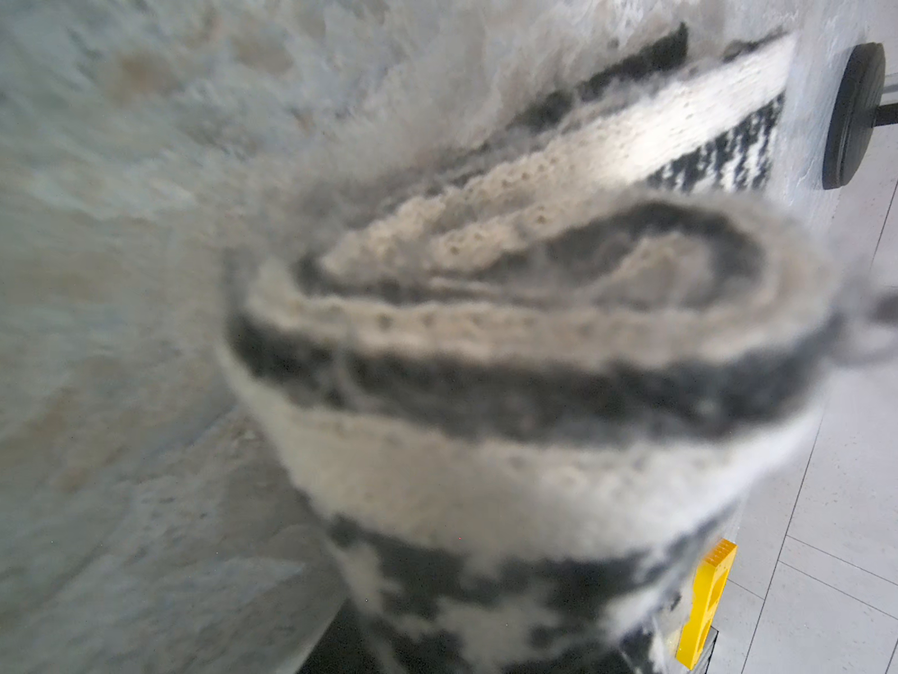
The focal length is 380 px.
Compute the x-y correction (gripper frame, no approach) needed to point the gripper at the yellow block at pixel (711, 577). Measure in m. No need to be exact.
right: 0.24, down: 0.27

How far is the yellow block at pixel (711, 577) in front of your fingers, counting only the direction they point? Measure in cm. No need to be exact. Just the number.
18

